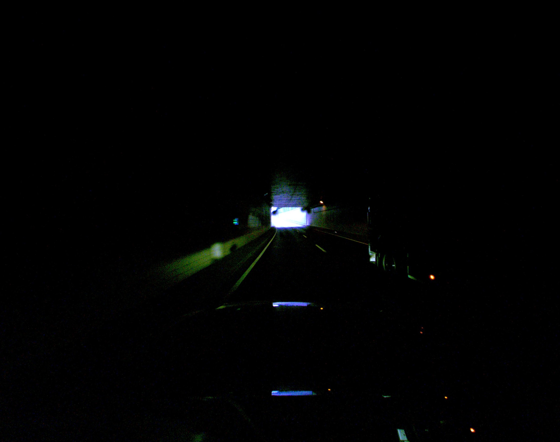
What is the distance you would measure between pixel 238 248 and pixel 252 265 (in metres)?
3.63

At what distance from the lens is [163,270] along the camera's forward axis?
4149 mm

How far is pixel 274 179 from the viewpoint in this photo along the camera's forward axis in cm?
1599

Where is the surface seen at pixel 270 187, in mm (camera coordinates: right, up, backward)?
(-1235, 3005, -19879)

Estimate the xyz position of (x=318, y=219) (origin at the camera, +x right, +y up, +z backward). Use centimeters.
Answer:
(639, -2, -3834)

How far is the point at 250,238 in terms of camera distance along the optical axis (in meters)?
14.2

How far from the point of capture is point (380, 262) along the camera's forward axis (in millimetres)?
5179

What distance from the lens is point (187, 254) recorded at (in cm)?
528

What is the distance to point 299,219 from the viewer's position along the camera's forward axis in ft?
224

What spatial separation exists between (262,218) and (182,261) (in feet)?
56.1

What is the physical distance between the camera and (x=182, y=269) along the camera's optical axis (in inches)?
196

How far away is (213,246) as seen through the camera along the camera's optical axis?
23.4 feet

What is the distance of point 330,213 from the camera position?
29346 millimetres

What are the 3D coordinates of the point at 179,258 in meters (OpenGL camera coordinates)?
(-2.40, -0.88, -4.83)
